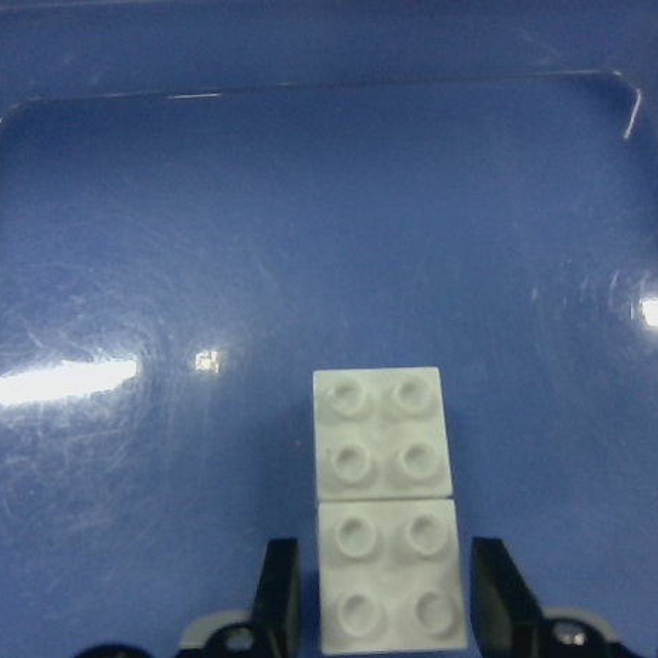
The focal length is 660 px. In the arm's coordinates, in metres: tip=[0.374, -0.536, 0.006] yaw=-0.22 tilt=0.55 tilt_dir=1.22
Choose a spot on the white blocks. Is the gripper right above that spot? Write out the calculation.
White blocks: pixel (383, 468)
Spot straight below the gripper: (384, 577)
Offset right in the image ≈ -0.002 m
Offset up in the image ≈ 0.023 m
Image right, in the arm's axes = (cos(yaw), sin(yaw)) = (cos(-0.22), sin(-0.22)) = (0.976, -0.218)
Image up, in the arm's axes = (-sin(yaw), cos(yaw)) = (0.218, 0.976)
Move = offset right × image right + offset up × image up = -0.002 × (0.976, -0.218) + 0.023 × (0.218, 0.976) = (0.003, 0.023) m
Goal = tip + move = (0.374, -0.536) + (0.003, 0.023) = (0.377, -0.513) m
Distance to move = √(0.003² + 0.023²) = 0.023 m
Lined up (within 0.02 m)? 0.023 ≥ 0.02, so no
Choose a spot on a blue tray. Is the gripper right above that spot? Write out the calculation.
Blue tray: pixel (135, 254)
Spot straight below the gripper: (384, 577)
Offset right in the image ≈ -0.070 m
Offset up in the image ≈ 0.092 m
Image right, in the arm's axes = (cos(yaw), sin(yaw)) = (cos(-0.22), sin(-0.22)) = (0.976, -0.218)
Image up, in the arm's axes = (-sin(yaw), cos(yaw)) = (0.218, 0.976)
Move = offset right × image right + offset up × image up = -0.070 × (0.976, -0.218) + 0.092 × (0.218, 0.976) = (-0.048, 0.105) m
Goal = tip + move = (0.374, -0.536) + (-0.048, 0.105) = (0.326, -0.431) m
Distance to move = √((-0.048)² + 0.105²) = 0.115 m
Lined up (within 0.02 m)? 0.115 ≥ 0.02, so no
